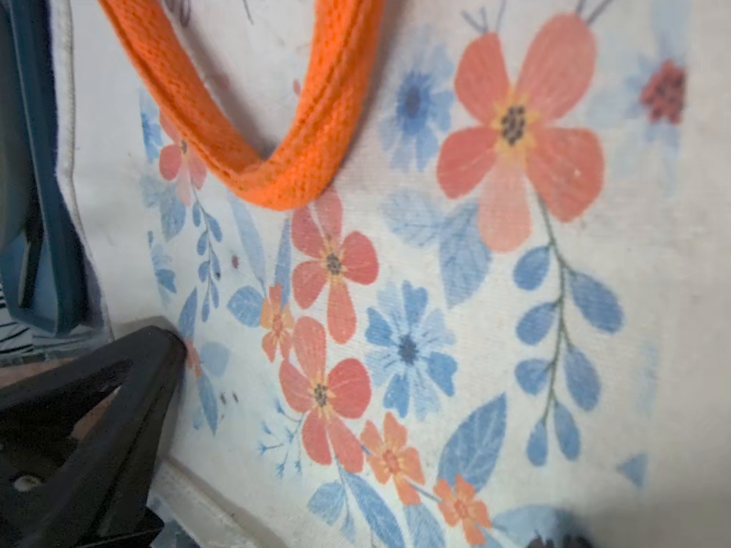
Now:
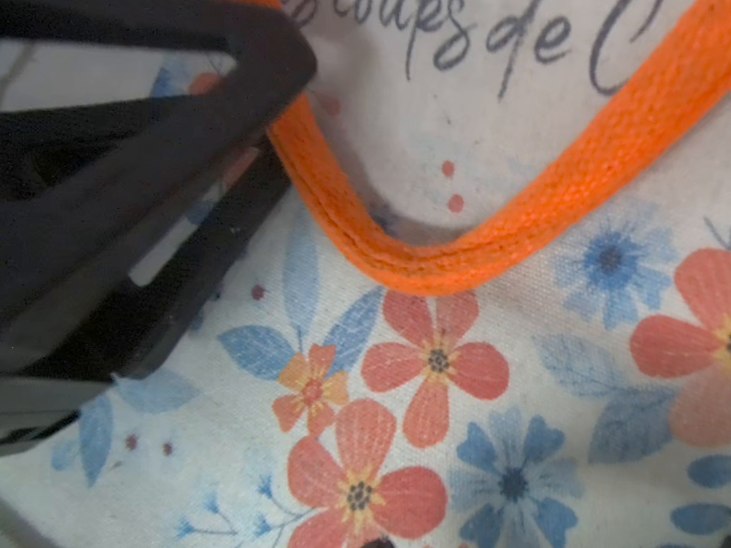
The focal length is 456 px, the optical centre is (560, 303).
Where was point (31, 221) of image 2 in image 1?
moved
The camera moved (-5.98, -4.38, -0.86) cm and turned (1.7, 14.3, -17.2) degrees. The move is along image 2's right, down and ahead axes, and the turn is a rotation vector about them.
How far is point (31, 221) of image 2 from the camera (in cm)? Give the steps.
Match in image 1: it moved, so can't triangulate
Estimated depth ≈ 6.8 cm
